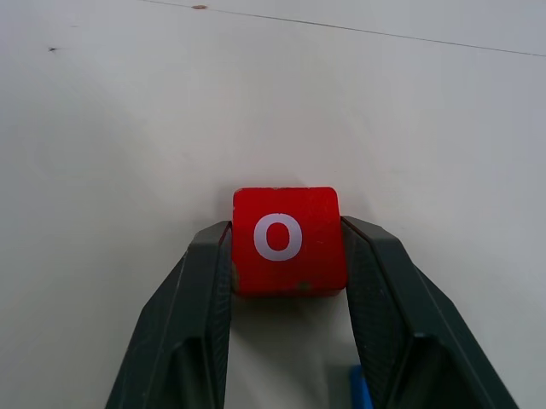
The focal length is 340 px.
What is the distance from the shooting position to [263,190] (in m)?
0.100

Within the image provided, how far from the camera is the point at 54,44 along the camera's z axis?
0.155 meters

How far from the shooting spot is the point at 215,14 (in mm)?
168

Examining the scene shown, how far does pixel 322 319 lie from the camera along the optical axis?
0.338ft

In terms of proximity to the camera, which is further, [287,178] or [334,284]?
[287,178]

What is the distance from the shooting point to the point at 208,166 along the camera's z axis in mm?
125

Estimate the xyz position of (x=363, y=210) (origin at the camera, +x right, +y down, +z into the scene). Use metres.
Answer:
(0.033, 0.002, 0.118)

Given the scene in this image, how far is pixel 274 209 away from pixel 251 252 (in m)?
0.014

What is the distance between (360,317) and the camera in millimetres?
79

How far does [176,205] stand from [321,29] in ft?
0.374

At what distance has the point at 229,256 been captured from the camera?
87 mm

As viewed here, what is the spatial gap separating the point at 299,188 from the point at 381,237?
3.0 centimetres

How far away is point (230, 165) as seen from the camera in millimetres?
125

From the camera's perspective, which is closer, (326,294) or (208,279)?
(208,279)

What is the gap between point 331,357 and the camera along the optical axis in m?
0.097

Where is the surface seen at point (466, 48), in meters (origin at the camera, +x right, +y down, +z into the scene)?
(0.096, -0.075, 0.160)

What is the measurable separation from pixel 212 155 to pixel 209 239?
0.053 meters

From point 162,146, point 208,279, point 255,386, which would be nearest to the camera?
point 208,279

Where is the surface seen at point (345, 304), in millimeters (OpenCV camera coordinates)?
(25, 32, 106)

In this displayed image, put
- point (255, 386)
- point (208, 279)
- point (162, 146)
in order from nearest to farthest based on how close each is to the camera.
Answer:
point (208, 279) < point (255, 386) < point (162, 146)

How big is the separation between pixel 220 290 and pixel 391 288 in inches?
1.35
